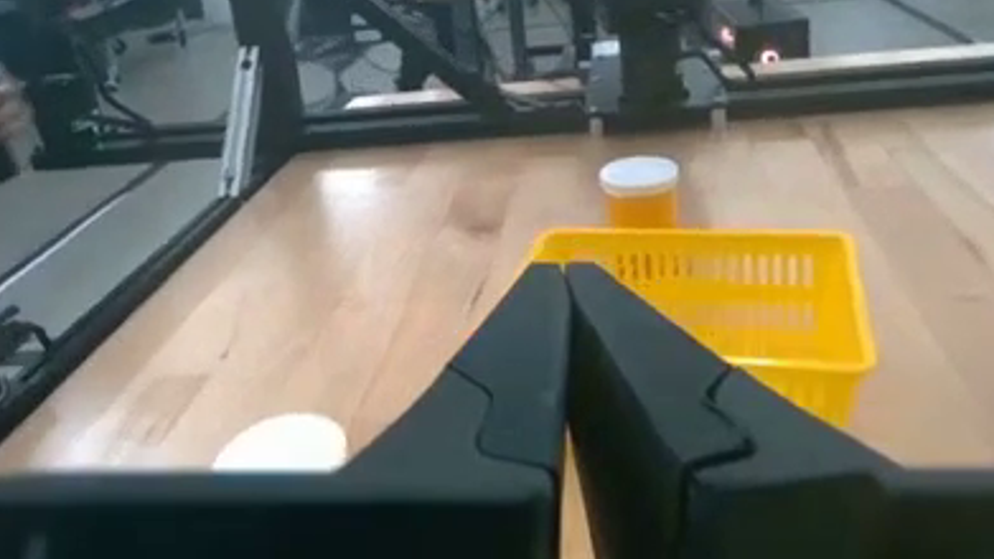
> Left or right of the gripper: the basket at pixel column 735, row 296?
right
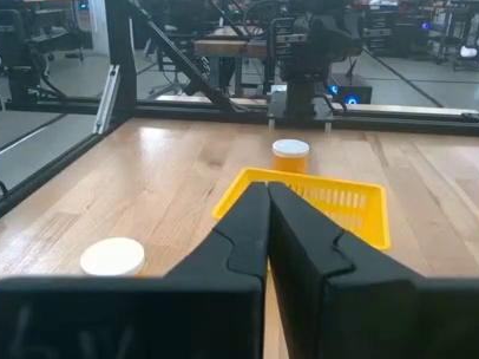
> Left or right of the gripper: the basket at pixel column 353, row 210?
right
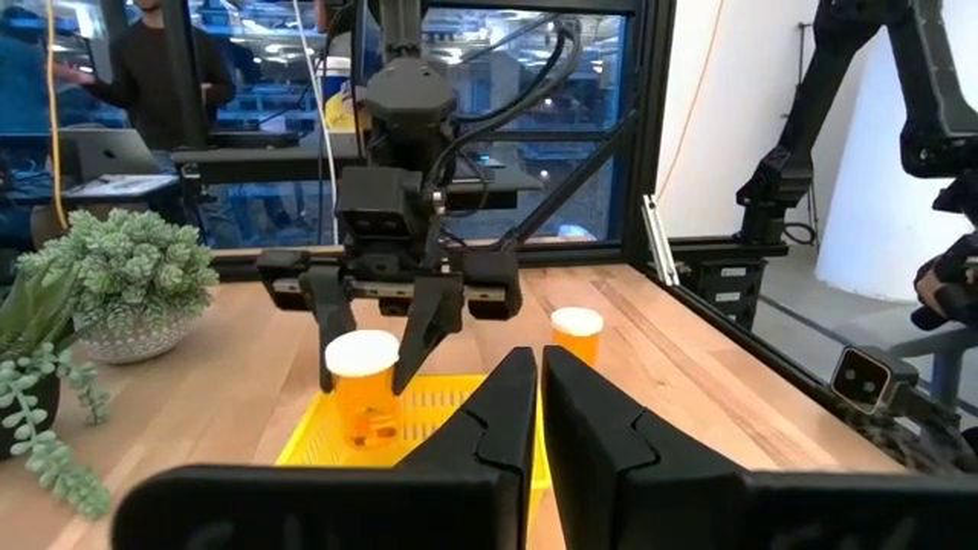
> Left or right of the gripper: the bottle at pixel column 364, row 401?
left
